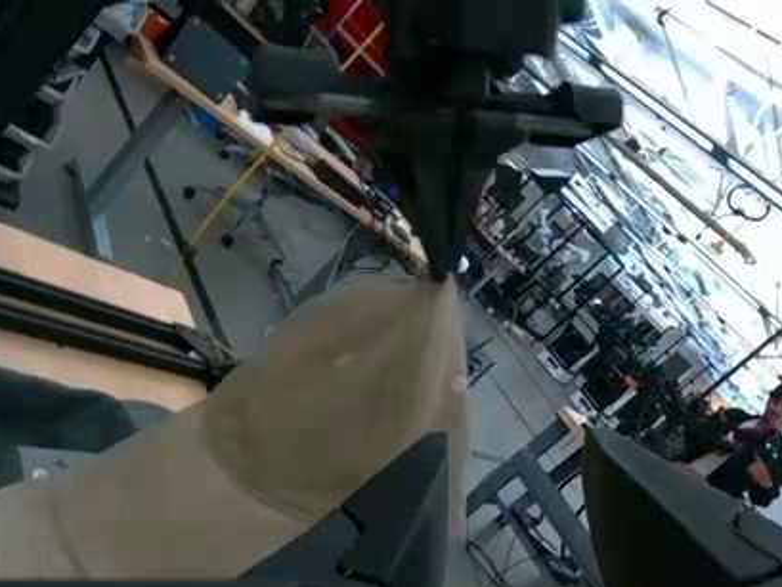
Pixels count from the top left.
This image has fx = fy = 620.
Which side of the fingers is the hat on, and how far over in centimetres? Tell me briefly.
=> Measured left/right from the fingertips, the hat sits 20.5cm left.
How much more forward travel do the fingers need to be level with the hat in centimetres? Tell me briefly.
=> The axial distance from the jaws to the hat is 16.3cm.
